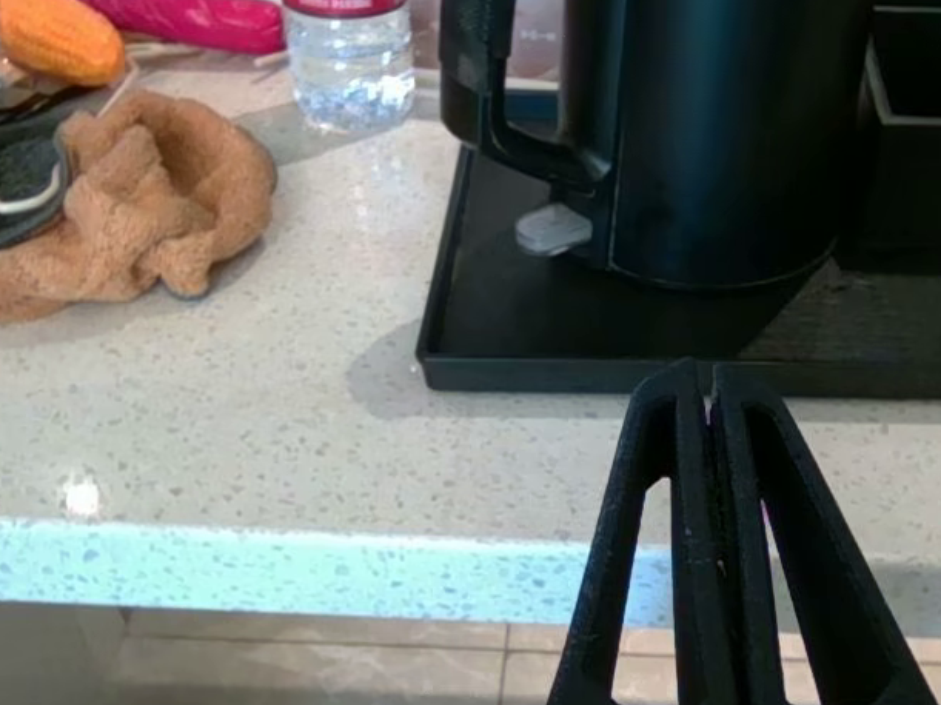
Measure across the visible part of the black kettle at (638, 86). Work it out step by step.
True span ≈ 17.1 cm
Opposite edges: (442, 86), (858, 86)
Span in the image = 858 - 442 = 416 px
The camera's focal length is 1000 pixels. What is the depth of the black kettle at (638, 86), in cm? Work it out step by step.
Distance = focal length × true span / span in the image = 1000 × 17.1 / 416 = 41.1 cm
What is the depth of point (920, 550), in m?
0.343
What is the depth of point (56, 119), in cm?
51.2
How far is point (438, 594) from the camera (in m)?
0.352
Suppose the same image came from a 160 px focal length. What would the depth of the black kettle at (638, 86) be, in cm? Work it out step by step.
Distance = focal length × true span / span in the image = 160 × 17.1 / 416 = 6.6 cm
